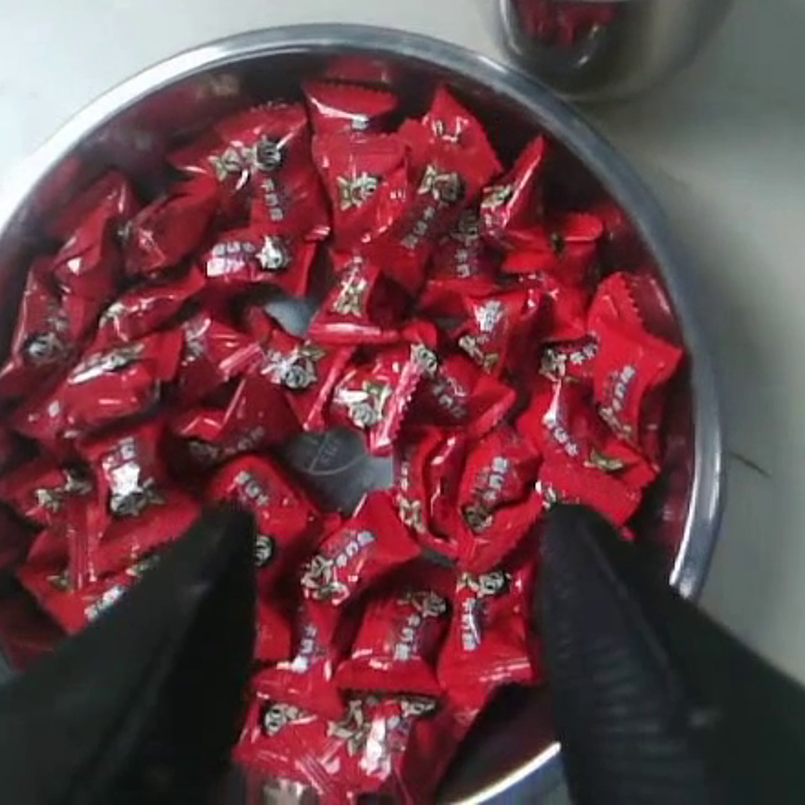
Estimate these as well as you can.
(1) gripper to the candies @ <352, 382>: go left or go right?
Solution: The candies @ <352, 382>? left.
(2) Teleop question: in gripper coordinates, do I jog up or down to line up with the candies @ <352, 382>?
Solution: The gripper should go down.
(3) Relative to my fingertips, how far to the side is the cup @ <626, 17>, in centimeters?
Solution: Around 5.5 centimeters to the right.
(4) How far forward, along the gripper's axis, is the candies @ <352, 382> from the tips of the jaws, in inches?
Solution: Estimated 5.7 inches.
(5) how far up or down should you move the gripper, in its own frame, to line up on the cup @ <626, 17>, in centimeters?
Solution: It's 6.5 centimeters up.
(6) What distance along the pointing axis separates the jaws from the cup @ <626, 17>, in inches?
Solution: Close to 4.9 inches.
